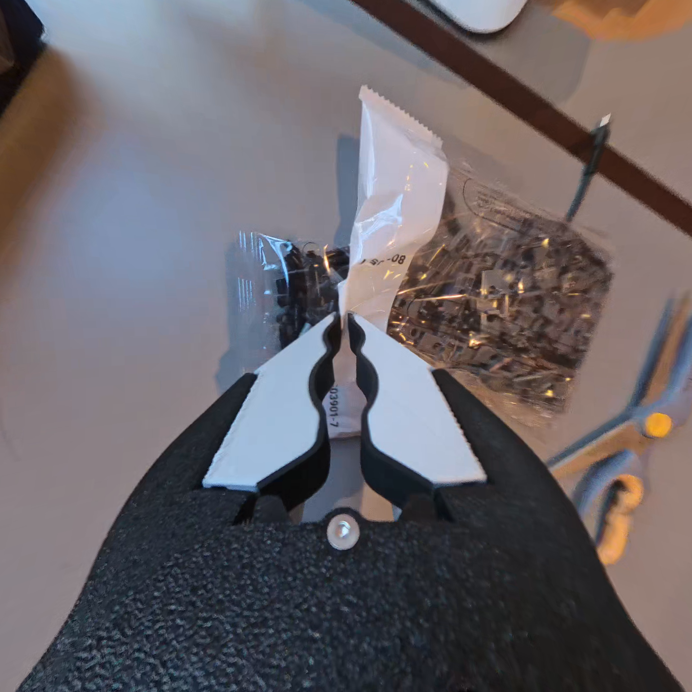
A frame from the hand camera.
> How far into the scene is the spot at [234, 224], counting from the camera?
17.7 centimetres.
> Calculate the distance from the spot at [5, 402] to the spot at [655, 46].
47.6 centimetres.
> Give me the depth of the spot at [5, 402].
16.7 centimetres.
> Guess how far the spot at [655, 46] is from the lens.
20.0 centimetres.
> Estimate how far from the lens the spot at [312, 316] is.
17.6 centimetres.
> Looking at this photo, what's the depth of the spot at [343, 205]?
18.4 centimetres.
> Camera distance of the spot at [43, 492]?
17.2 centimetres.
> Can you tell if the spot at [38, 652] is more than 8 centimetres away from the camera? (Y/N)
Y.
